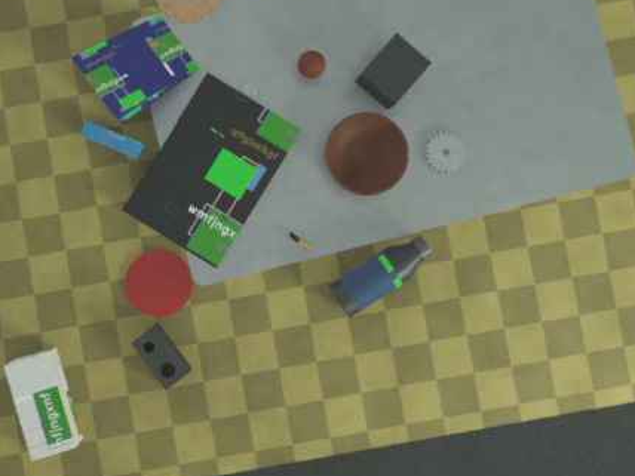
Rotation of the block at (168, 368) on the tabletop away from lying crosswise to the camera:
53°
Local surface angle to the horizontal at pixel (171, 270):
0°
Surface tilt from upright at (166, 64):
53°
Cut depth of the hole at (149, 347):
2 centimetres
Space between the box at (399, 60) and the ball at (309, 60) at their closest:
4 centimetres
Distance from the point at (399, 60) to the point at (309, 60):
11 centimetres
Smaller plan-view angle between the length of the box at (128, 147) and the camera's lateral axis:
22°
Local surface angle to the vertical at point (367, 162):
90°
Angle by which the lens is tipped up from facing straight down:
4°
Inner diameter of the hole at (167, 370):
2 centimetres
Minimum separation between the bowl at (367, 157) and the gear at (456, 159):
3 centimetres
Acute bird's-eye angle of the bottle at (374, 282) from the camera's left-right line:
33°
